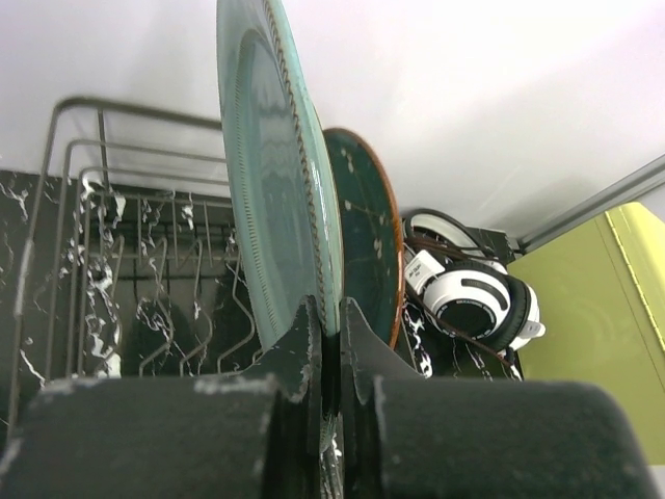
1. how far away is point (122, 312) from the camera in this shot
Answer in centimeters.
About 34.5 cm from the camera.
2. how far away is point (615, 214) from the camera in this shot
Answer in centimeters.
About 48.2 cm from the camera.
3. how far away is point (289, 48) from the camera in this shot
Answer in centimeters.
About 11.1 cm from the camera.
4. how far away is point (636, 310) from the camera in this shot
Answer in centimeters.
About 43.8 cm from the camera.
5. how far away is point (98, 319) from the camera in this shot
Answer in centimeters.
About 33.3 cm from the camera.
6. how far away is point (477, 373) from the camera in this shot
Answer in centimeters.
About 51.0 cm from the camera.
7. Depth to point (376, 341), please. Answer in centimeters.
Roughly 10.1 cm.
